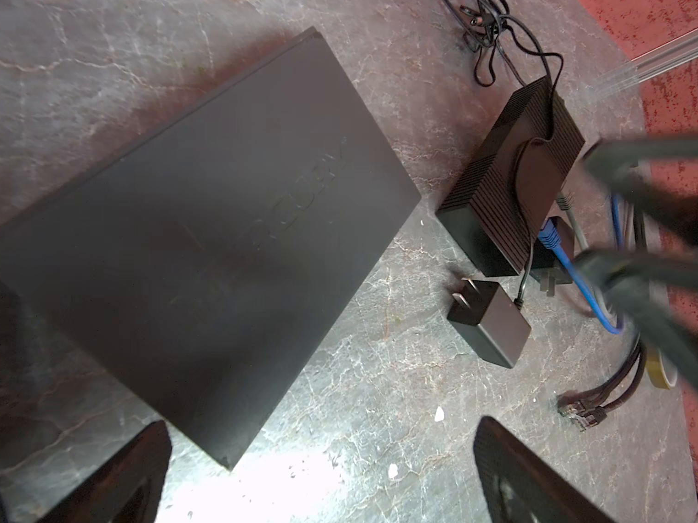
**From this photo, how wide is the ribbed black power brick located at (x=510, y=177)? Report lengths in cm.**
About 7.5 cm

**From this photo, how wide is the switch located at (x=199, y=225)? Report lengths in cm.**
About 10.1 cm

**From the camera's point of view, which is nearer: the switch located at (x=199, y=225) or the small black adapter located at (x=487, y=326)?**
The switch

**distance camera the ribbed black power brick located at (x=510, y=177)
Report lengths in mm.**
About 228 mm

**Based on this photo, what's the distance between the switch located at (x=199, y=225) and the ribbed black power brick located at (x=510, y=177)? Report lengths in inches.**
About 8.7 in

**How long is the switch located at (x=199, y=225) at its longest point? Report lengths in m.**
About 0.160 m

